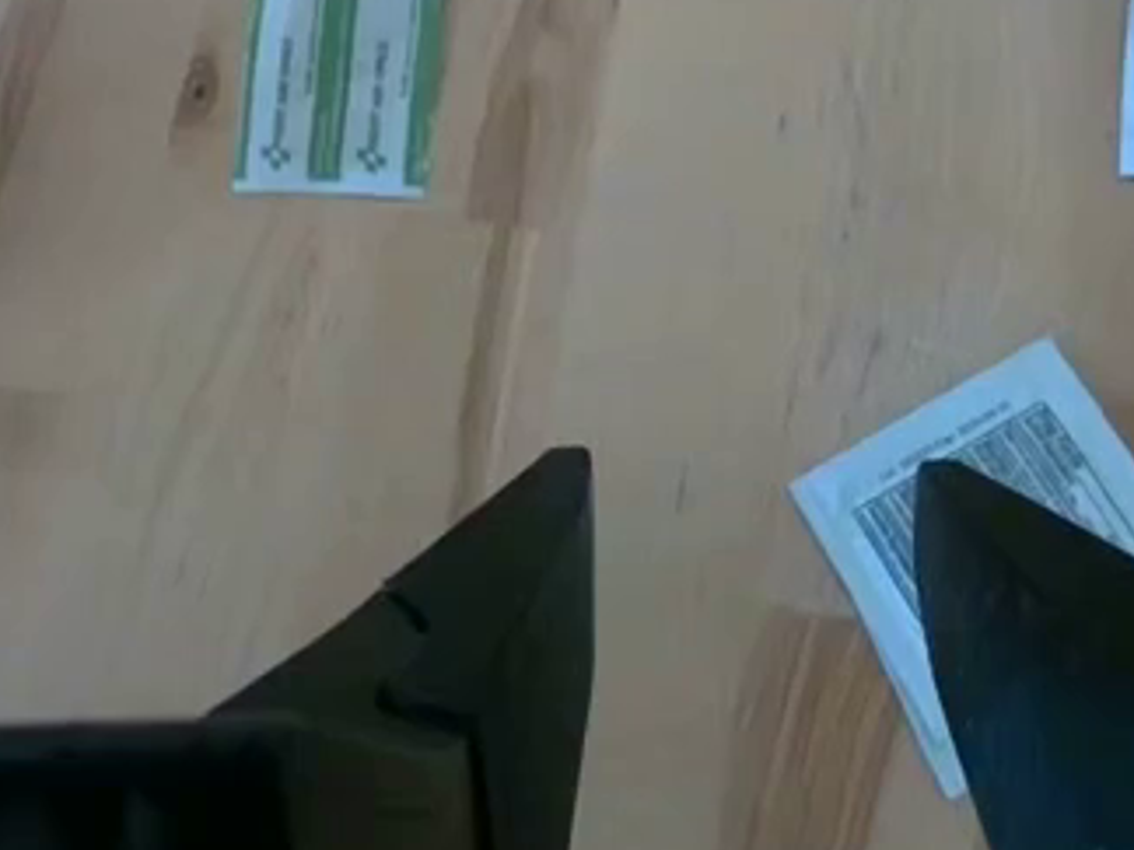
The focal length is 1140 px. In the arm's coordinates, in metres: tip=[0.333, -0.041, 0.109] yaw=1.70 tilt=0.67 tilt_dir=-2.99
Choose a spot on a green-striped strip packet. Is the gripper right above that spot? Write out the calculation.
Green-striped strip packet: pixel (348, 1)
Where the gripper would land: (732, 591)
Gap right in the image ≈ -0.078 m
Gap up in the image ≈ 0.120 m
Image right, in the arm's axes = (cos(yaw), sin(yaw)) = (cos(1.70), sin(1.70)) = (-0.129, 0.992)
Image up, in the arm's axes = (-sin(yaw), cos(yaw)) = (-0.992, -0.129)
Move = gap right · image right + gap up · image up = -0.078 · (-0.129, 0.992) + 0.120 · (-0.992, -0.129) = (-0.109, -0.093) m
New position = tip + move = (0.333, -0.041) + (-0.109, -0.093) = (0.224, -0.134) m
Distance to move = √((-0.109)² + (-0.093)²) = 0.143 m
Lined up (within 0.02 m)? 0.143 ≥ 0.02, so no
